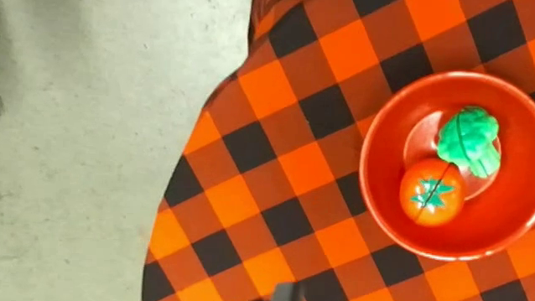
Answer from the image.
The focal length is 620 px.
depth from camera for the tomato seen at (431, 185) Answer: 561 mm, roughly.
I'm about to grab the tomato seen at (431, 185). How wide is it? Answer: Close to 59 mm.
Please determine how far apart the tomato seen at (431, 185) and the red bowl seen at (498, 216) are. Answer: Roughly 67 mm in a straight line.
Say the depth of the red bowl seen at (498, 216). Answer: 561 mm from the camera.
